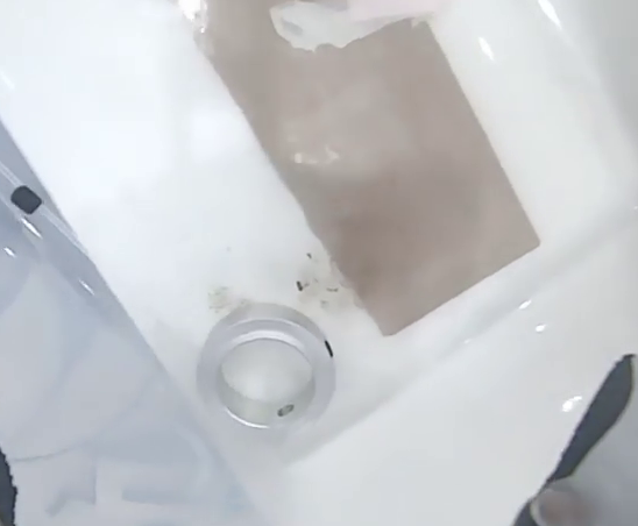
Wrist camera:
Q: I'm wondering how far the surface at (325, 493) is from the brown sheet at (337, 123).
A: about 14.6 cm
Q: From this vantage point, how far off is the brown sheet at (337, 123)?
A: about 18.9 cm
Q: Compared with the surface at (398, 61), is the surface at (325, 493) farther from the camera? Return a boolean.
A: true
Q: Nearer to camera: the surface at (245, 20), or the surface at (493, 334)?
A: the surface at (245, 20)
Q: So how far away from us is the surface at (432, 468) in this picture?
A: about 22.5 cm
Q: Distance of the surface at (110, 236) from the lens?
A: about 19.2 cm
